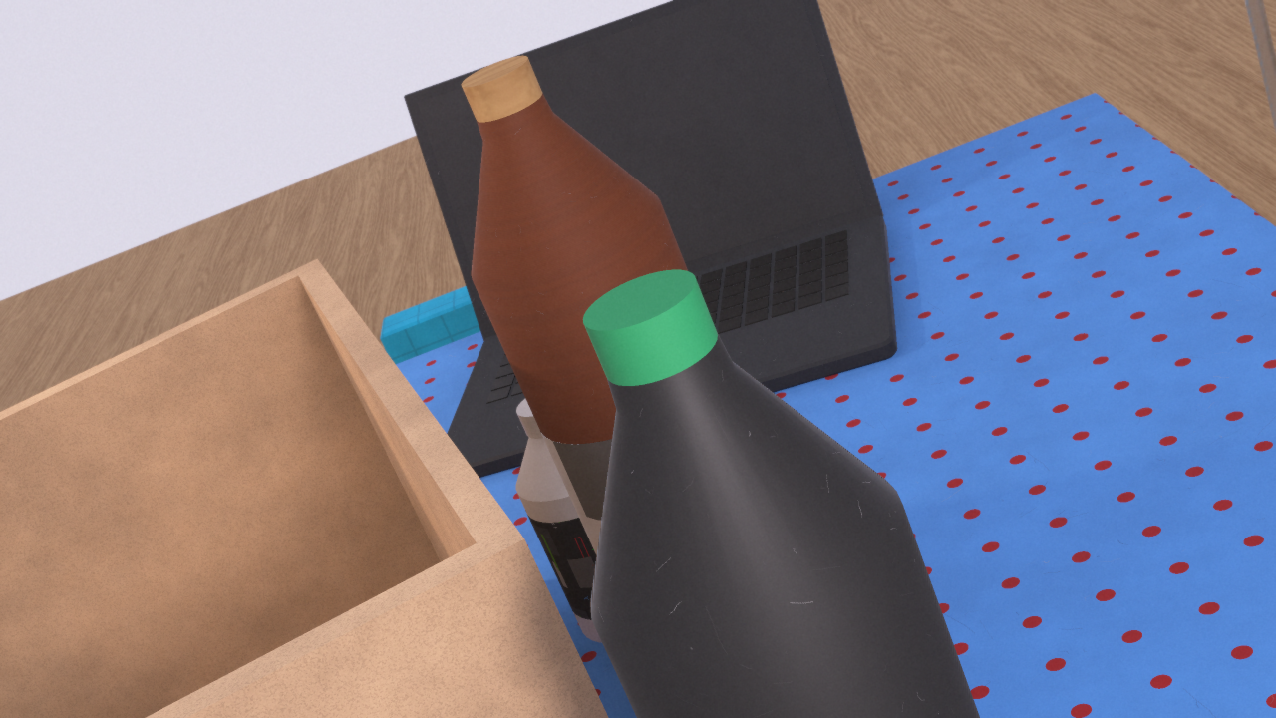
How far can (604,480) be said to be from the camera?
0.74 meters

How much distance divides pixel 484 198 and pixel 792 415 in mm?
310

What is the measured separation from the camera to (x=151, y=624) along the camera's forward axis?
2.984 feet

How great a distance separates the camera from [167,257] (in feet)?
16.12

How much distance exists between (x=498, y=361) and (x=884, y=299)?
0.998 ft

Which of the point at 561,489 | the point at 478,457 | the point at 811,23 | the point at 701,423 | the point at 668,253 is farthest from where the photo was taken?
the point at 811,23

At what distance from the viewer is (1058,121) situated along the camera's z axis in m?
1.30

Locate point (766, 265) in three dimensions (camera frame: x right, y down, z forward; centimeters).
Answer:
(9.2, -6.7, 122.7)

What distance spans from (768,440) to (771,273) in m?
0.79

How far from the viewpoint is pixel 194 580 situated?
0.91 m

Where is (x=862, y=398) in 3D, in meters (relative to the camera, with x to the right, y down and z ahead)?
(0.134, 0.023, 1.023)

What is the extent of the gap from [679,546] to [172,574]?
55.2 cm

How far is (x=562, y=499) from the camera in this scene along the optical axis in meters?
0.85

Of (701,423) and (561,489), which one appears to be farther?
(561,489)

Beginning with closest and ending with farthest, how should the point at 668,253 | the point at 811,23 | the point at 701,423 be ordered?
1. the point at 701,423
2. the point at 668,253
3. the point at 811,23

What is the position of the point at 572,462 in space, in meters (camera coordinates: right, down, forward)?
(-0.029, 0.045, 0.749)

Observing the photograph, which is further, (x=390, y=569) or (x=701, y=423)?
(x=390, y=569)

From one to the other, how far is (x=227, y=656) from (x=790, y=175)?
544 millimetres

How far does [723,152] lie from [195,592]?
0.53 metres

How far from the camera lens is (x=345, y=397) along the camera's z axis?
911 millimetres

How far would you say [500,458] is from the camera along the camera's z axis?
1.11 metres

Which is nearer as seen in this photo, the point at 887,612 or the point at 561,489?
the point at 887,612

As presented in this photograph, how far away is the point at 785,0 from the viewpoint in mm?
1226
